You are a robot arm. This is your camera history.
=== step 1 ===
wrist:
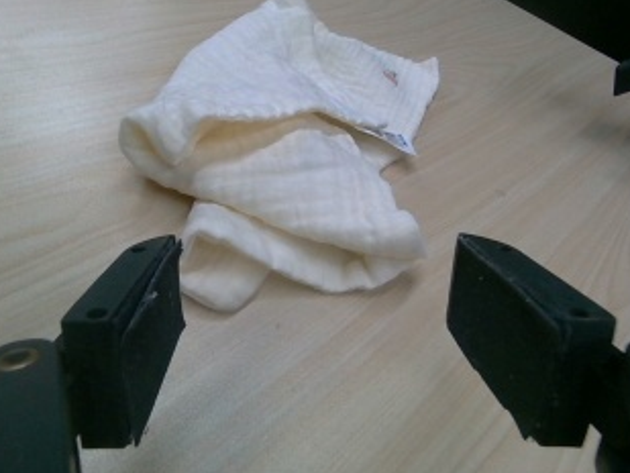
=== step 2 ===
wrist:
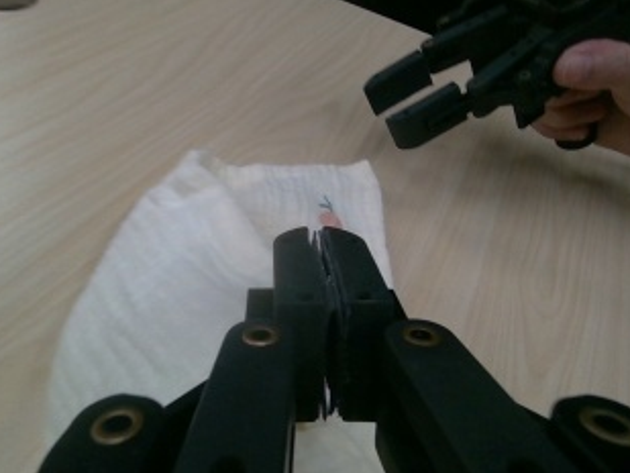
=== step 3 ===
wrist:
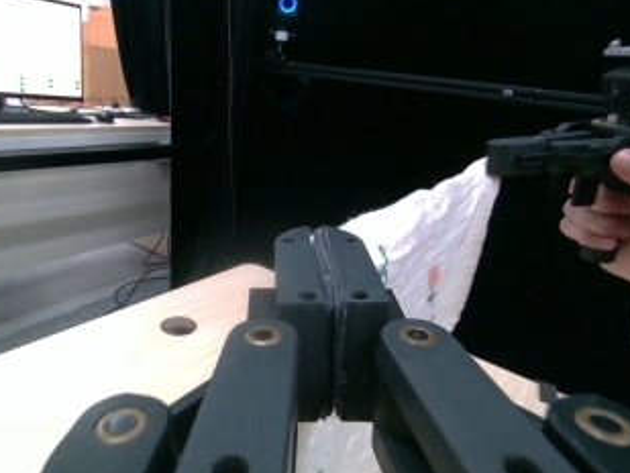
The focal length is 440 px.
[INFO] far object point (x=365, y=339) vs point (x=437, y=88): Point (x=437, y=88)
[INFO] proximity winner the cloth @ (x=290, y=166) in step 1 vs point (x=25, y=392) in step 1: Point (x=25, y=392) in step 1
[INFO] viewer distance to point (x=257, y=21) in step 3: 130.6cm
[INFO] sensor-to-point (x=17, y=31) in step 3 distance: 147.9cm
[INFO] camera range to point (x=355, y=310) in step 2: 7.9cm
